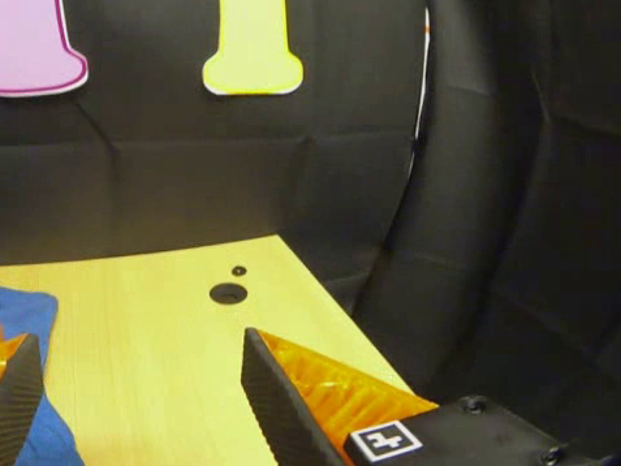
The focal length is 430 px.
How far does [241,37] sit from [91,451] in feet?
1.97

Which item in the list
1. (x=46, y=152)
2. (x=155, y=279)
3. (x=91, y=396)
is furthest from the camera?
(x=155, y=279)

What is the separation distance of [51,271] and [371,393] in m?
0.62

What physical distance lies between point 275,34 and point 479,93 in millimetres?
414

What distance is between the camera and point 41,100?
0.43 meters

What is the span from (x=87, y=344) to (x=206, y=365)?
151 millimetres

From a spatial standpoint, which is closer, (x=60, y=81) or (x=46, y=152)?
(x=60, y=81)

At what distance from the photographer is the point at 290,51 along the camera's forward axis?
57.3 cm

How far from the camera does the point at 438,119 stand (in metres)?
0.77

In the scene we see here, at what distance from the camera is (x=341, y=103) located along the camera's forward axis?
67.2cm

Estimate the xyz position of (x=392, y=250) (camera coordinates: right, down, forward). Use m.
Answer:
(0.189, 0.048, 0.932)

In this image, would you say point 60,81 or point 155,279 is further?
point 155,279

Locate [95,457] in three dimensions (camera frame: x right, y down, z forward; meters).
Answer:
(-0.165, 0.253, 0.306)

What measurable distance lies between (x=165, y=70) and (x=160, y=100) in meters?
0.05

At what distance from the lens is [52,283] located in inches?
21.26

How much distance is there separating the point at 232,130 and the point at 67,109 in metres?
0.25

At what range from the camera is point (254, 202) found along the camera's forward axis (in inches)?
27.83

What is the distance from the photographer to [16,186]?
484mm

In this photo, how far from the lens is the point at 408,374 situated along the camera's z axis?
0.97m

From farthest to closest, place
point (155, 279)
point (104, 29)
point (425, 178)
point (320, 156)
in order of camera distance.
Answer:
1. point (425, 178)
2. point (320, 156)
3. point (155, 279)
4. point (104, 29)

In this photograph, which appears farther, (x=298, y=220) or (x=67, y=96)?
(x=298, y=220)

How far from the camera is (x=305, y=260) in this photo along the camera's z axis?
86.0 cm

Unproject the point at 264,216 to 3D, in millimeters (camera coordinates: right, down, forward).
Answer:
(-81, -33, 738)
